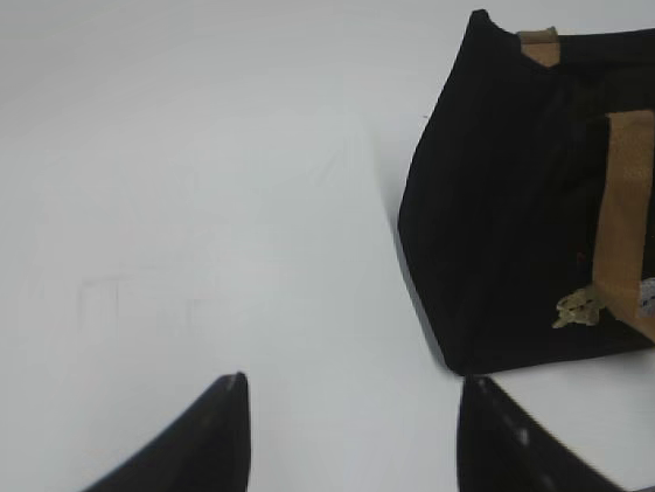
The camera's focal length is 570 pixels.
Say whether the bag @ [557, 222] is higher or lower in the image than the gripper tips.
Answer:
Higher
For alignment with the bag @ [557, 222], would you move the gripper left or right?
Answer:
Right
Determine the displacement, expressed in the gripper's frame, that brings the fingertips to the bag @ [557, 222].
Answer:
Right 6.6 centimeters, then up 2.1 centimeters, then forward 8.0 centimeters
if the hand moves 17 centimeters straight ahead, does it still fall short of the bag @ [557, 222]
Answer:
No
